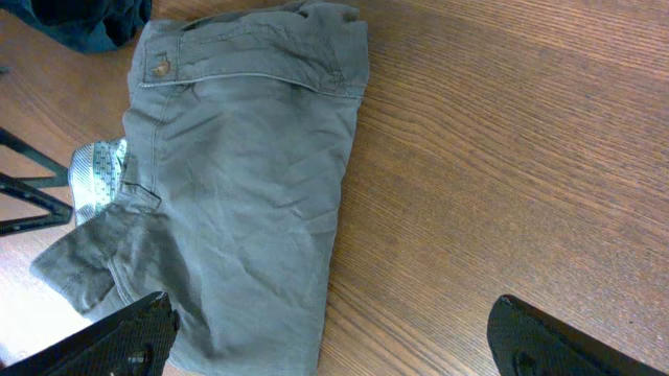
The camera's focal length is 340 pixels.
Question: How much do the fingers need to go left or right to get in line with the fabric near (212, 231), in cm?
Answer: The side offset from the fingertips to the fabric near (212, 231) works out to 9.7 cm left.

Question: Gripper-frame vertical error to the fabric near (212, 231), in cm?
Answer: The TCP, moving up or down in the end effector's frame to center on the fabric near (212, 231), needs to go 7.5 cm down.

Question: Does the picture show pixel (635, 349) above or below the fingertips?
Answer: Pixel (635, 349) appears below the fingertips in the picture.

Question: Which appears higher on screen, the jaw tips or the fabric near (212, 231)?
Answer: In the image, the fabric near (212, 231) appears higher than the jaw tips.

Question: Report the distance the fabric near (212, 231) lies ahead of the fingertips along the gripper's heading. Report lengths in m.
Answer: Counting only the direction the gripper points, the fabric near (212, 231) is ahead of the jaw tips by 0.161 m.

